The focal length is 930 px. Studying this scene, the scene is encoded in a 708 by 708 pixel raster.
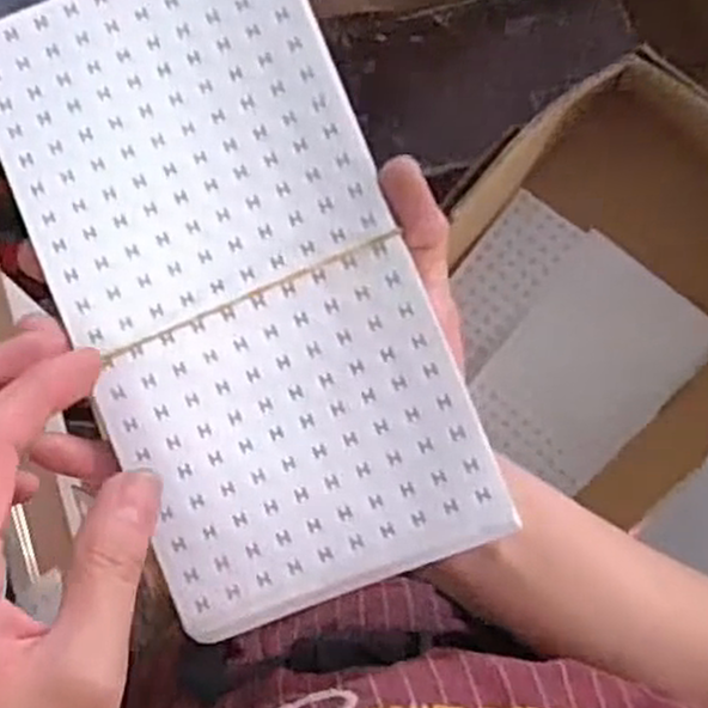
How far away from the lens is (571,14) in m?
0.88

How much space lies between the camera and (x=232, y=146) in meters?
0.34

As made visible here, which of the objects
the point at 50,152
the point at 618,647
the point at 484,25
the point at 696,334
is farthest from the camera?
the point at 484,25

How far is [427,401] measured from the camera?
33.2 centimetres

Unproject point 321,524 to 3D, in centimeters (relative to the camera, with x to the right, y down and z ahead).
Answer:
(-1.2, 6.2, 33.5)

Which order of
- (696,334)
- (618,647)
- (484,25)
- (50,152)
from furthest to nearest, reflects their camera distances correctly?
(484,25) → (696,334) → (618,647) → (50,152)

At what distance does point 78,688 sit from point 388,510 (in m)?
0.13

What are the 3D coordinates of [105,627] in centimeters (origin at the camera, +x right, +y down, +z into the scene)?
(-7.0, 7.7, 25.3)

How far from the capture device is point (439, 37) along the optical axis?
87.8 centimetres

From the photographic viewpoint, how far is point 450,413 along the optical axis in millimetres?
331

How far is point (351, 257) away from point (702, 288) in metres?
0.48

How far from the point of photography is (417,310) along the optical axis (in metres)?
0.33

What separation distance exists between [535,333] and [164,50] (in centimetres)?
48.8

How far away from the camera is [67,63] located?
13.31 inches

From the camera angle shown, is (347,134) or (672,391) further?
(672,391)

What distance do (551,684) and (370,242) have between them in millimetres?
166

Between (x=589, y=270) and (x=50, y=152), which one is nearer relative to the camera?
(x=50, y=152)

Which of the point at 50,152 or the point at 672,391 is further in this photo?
the point at 672,391

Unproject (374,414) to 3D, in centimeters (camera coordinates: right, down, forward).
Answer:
(0.7, 2.2, 33.5)

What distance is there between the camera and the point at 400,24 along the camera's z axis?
869 millimetres

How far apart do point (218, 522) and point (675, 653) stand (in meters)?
0.18

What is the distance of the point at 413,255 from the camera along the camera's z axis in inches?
13.35
